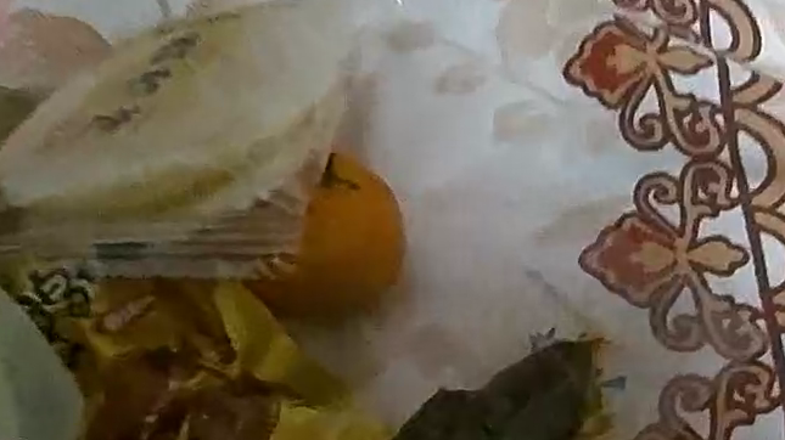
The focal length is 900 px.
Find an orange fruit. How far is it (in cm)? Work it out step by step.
Position in the image: (348, 258)
Edges: (302, 316), (386, 183)
Size in the image = √((386 - 302)² + (316 - 183)²) = 157 px
Real size ≈ 3.1 cm
Depth = focal length · real size / size in the image = 900 · 3.1 / 157 = 17.8 cm
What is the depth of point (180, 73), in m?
0.176
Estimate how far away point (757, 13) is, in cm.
20.8
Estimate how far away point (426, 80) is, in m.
0.216
